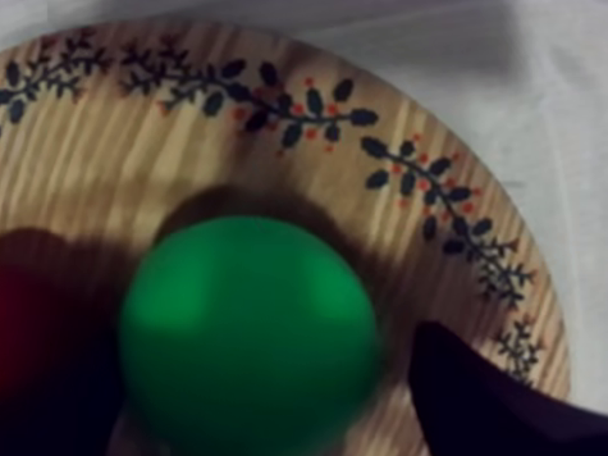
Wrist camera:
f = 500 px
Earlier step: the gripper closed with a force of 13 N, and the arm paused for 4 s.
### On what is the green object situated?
On the wood-patterned plate

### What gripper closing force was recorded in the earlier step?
The recorded gripper closing force was 13 N.

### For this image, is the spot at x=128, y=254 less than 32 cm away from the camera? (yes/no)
Yes.

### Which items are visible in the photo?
Green object, red object, decorated plate, pale cloth, dark gripper parts

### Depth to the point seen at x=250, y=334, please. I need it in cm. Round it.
10

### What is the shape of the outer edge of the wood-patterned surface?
The outer edge of the wood-patterned surface is curved and appears round.

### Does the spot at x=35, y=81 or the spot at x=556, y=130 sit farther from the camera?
spot at x=556, y=130

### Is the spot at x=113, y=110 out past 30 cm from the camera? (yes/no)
No.

